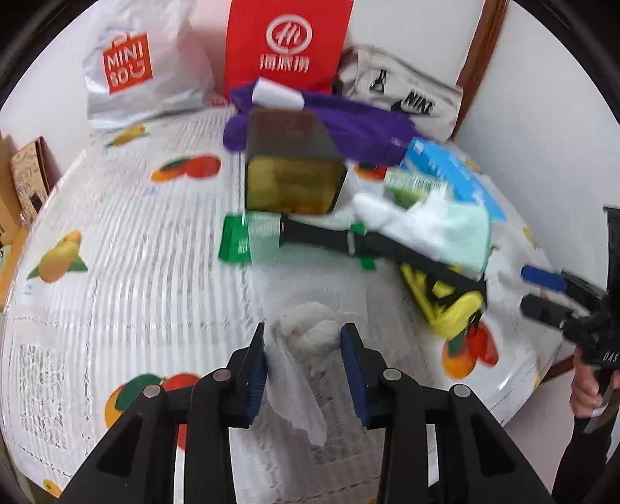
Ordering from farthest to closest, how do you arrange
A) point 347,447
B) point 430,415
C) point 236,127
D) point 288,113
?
point 236,127 → point 288,113 → point 347,447 → point 430,415

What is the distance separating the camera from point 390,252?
17.9cm

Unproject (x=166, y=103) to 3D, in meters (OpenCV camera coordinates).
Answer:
(-0.233, -0.278, 0.274)

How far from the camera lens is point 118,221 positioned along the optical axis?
17.2 cm

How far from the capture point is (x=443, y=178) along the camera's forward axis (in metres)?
0.234

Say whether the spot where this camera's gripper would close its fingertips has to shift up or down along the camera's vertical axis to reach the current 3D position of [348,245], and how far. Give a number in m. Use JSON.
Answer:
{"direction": "up", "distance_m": 0.054}

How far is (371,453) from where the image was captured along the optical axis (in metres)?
0.112

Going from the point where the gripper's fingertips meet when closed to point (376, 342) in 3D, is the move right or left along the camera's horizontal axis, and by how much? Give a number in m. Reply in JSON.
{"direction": "right", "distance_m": 0.050}

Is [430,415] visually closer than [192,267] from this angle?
Yes

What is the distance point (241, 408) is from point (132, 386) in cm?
10.2

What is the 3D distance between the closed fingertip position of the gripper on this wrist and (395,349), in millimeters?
74

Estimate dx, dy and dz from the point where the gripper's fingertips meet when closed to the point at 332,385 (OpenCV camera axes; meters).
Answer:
(0.017, 0.038, 0.005)

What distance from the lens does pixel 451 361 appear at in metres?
0.158

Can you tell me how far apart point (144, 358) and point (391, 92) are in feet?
1.934

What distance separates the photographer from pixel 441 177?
23.7 centimetres

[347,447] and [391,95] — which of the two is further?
[391,95]

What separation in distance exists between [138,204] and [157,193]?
2.4 cm

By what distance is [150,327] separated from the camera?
0.131 meters

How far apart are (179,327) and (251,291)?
0.056 meters

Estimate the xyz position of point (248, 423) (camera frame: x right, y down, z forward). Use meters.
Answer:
(-0.019, 0.050, 0.064)

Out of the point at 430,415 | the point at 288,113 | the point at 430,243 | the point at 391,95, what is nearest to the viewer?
the point at 430,415

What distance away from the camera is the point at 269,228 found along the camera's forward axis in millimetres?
195

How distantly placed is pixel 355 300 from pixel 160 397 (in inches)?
5.62

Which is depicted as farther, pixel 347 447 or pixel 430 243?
pixel 430 243

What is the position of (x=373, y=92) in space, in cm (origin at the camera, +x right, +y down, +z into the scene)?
(14.4, -37.8, 38.9)

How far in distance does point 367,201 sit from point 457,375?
0.163 meters

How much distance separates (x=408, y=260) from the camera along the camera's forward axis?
179 mm
